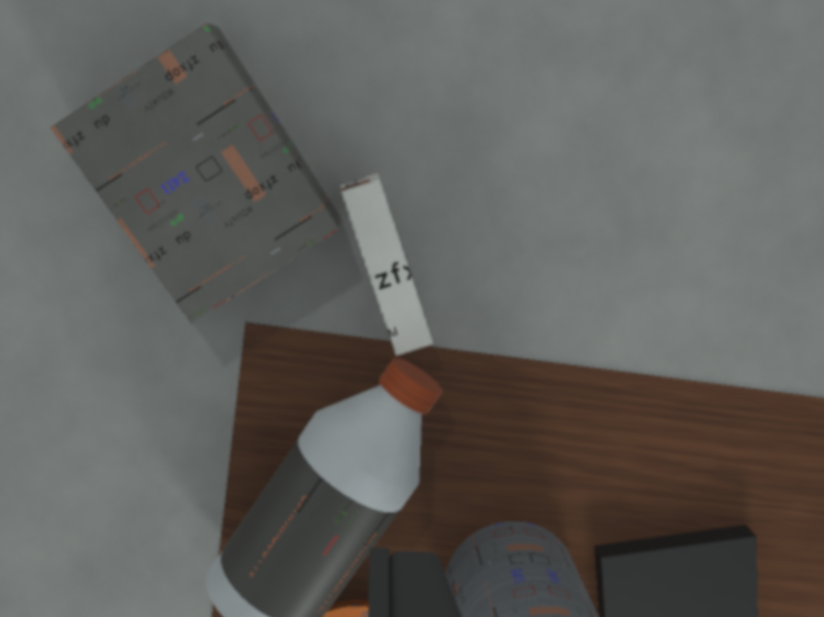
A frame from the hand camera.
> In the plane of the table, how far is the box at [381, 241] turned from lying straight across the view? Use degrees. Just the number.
72
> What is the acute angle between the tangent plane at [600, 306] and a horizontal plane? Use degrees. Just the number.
0
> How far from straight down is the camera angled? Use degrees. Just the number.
15
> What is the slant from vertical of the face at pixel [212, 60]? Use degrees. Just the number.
90
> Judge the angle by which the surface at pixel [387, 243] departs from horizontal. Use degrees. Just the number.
0
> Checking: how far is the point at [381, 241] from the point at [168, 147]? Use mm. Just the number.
109
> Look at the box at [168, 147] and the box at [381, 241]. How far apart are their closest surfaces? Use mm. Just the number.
5
